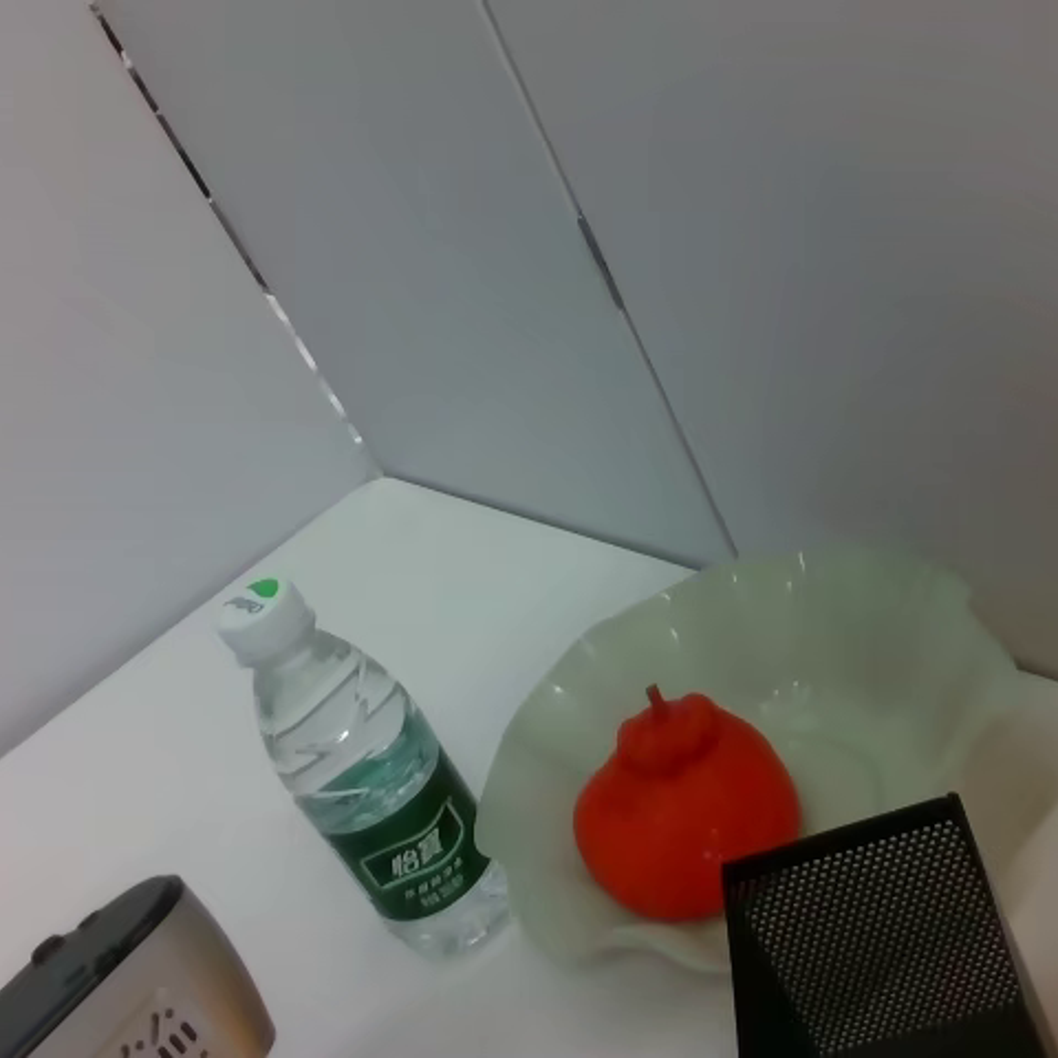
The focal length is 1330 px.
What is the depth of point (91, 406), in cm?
87.2
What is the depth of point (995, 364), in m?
0.458
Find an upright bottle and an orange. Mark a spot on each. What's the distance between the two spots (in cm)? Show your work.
Upright bottle: pixel (369, 794), depth ≈ 51.3 cm
Orange: pixel (684, 807), depth ≈ 49.8 cm
Gap in the image plane ≈ 12.0 cm
Depth gap = 51.3 - 49.8 = 1.5 cm
Distance = √(gap in the image plane² + depth gap²) = √(12.0² + 1.5²) = 12.1 cm
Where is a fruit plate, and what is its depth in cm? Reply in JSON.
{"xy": [889, 642], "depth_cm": 55.4}
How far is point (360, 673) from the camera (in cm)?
51.4
